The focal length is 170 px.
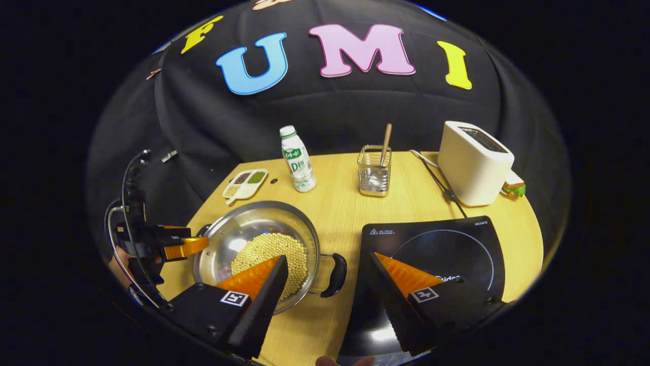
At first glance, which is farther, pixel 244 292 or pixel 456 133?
pixel 456 133

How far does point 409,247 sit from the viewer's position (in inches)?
8.72

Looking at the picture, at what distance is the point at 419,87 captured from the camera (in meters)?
0.446

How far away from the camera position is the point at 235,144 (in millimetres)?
668

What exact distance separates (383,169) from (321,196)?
0.186 meters

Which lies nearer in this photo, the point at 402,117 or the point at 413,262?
the point at 413,262

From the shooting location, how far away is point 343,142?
67.5cm

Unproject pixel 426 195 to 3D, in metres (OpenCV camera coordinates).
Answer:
(0.255, 0.025, 0.361)

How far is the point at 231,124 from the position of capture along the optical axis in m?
0.597

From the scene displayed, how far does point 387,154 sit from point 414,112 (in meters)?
0.329

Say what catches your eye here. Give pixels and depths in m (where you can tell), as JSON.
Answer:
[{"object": "white toaster", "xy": [475, 162]}, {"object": "drink bottle", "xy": [299, 159], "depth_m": 0.397}, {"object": "black induction cooktop", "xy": [447, 248], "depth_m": 0.195}, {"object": "steel pot", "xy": [223, 239], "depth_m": 0.290}, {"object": "table", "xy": [339, 204], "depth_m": 0.406}, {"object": "stick", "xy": [386, 141], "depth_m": 0.386}]

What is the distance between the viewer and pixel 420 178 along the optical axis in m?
0.417

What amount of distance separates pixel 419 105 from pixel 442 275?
65.5 cm

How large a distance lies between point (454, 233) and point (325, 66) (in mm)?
682

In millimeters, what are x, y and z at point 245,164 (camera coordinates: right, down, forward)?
(-398, -124, 721)

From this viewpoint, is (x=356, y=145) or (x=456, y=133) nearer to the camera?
(x=456, y=133)

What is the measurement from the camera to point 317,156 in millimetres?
634

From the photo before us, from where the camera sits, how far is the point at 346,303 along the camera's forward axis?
203 mm
